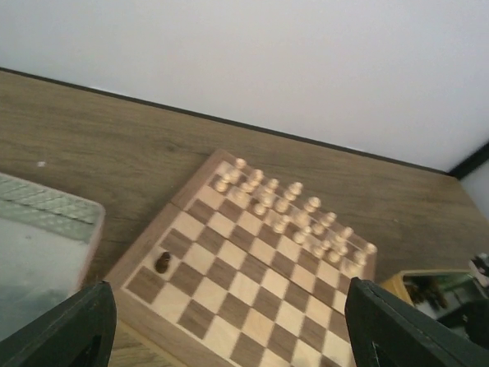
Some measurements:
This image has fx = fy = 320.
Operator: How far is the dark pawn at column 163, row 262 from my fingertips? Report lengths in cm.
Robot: 25.0 centimeters.
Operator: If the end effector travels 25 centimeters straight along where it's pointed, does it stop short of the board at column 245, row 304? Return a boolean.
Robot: False
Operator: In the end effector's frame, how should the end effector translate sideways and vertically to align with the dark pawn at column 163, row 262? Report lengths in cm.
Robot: Left: 6.9 centimeters; down: 14.2 centimeters.
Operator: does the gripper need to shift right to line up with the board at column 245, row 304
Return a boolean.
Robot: True
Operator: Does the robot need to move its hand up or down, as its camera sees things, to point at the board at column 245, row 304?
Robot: Down.
